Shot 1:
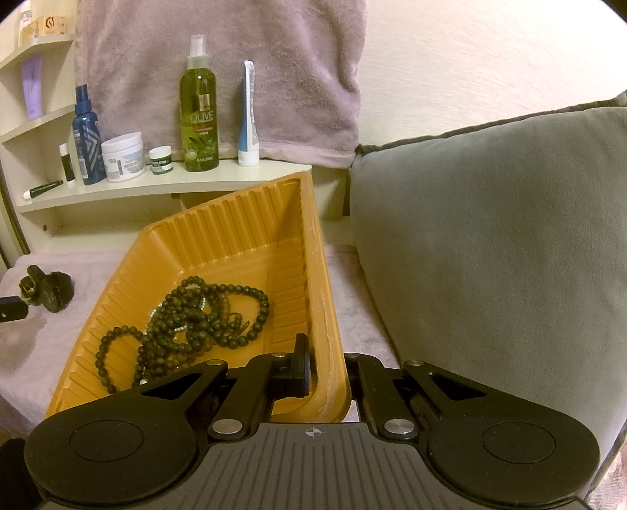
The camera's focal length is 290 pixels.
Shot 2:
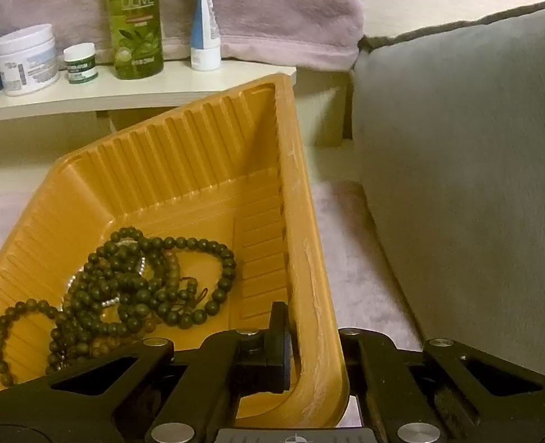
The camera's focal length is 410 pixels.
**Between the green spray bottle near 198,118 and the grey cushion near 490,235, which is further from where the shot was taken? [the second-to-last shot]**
green spray bottle

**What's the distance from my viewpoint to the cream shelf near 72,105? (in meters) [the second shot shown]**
0.327

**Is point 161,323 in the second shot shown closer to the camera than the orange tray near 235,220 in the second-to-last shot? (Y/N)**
Y

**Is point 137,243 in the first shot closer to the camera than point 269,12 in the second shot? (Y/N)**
Y

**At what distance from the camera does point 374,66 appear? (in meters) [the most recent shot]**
0.327

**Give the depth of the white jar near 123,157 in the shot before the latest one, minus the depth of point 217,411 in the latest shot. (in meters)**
0.238

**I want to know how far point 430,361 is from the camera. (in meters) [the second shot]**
0.078

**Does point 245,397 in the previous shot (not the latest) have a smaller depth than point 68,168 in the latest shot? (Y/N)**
Y

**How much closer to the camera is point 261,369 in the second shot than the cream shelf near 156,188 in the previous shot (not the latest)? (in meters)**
0.230

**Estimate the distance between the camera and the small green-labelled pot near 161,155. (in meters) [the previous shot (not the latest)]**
0.325

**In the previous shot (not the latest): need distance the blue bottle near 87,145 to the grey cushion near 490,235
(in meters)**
0.475

